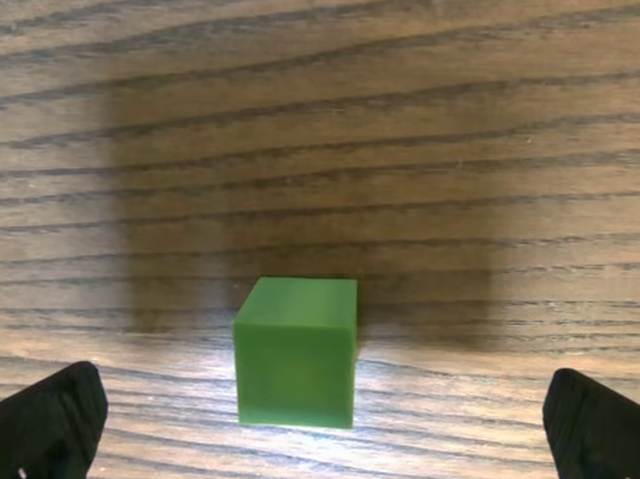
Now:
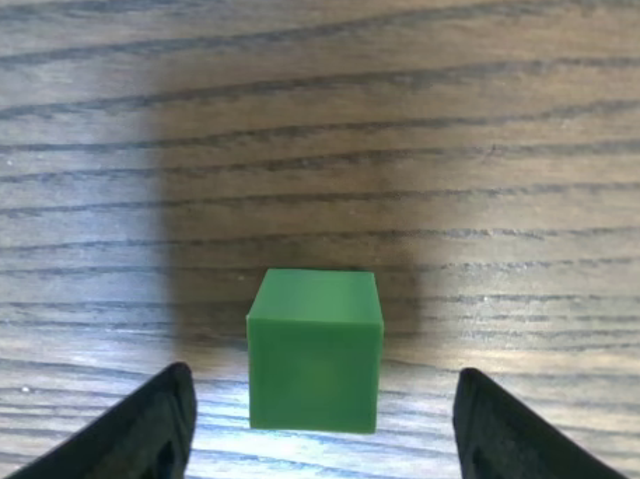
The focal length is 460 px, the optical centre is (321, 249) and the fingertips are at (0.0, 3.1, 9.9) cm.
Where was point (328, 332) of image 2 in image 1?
[304, 336]
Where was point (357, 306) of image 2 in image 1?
[334, 311]
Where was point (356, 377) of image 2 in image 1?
[330, 378]
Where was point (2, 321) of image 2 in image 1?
[27, 325]
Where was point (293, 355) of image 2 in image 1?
[274, 356]
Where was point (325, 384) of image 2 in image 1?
[304, 383]
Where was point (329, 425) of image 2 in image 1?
[308, 421]
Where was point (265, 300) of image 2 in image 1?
[252, 306]
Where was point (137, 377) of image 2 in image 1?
[148, 376]
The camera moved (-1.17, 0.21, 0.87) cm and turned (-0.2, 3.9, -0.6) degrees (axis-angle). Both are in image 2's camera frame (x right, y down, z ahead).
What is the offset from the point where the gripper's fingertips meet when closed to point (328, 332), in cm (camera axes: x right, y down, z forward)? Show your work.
Same point in image 1: (304, 336)
Lens distortion: small
Corrected for the turn = (304, 336) rotated by (0.2, -3.9, 0.6) degrees = (272, 334)
Disparity in x = 272 - 328 = -56 px
Pixels from centre = 272 - 321 = -49 px
Depth = (focal length * move right - pixels from centre * move ahead) / disparity = (460 * (-1.17) - (-49) * 0.87) / (-56) = (-538.2 - (-42.63)) / (-56) = -495.57 / (-56) = 8.8 cm
Right of the camera = (x - centre x) * depth / focal length = (328 - 321) * 8.8 / 460 = 0.1 cm
Down from the camera = (y - centre y) * depth / focal length = (332 - 249) * 8.8 / 460 = 1.6 cm
From the fingertips = (right, down, depth) - fingertips = (0.1, 1.6, 8.8) - (0.0, 3.1, 9.9) = (0.1, -1.5, -1.1) cm
Between the fingers? no
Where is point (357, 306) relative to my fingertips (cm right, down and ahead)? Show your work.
Same point in image 1: (334, 311)
Lens distortion: small
Corrected for the turn = (334, 311) rotated by (0.2, -3.9, 0.6) degrees = (302, 309)
Disparity in x = 302 - 357 = -55 px
Pixels from centre = 302 - 321 = -19 px
Depth = (focal length * move right - pixels from centre * move ahead) / disparity = (460 * (-1.17) - (-19) * 0.87) / (-55) = (-538.2 - (-16.53)) / (-55) = -521.67 / (-55) = 9.5 cm
Right of the camera = (x - centre x) * depth / focal length = (357 - 321) * 9.5 / 460 = 0.7 cm
Down from the camera = (y - centre y) * depth / focal length = (306 - 249) * 9.5 / 460 = 1.2 cm
From the fingertips = (right, down, depth) - fingertips = (0.7, 1.2, 9.5) - (0.0, 3.1, 9.9) = (0.7, -1.9, -0.4) cm
Between the fingers? no
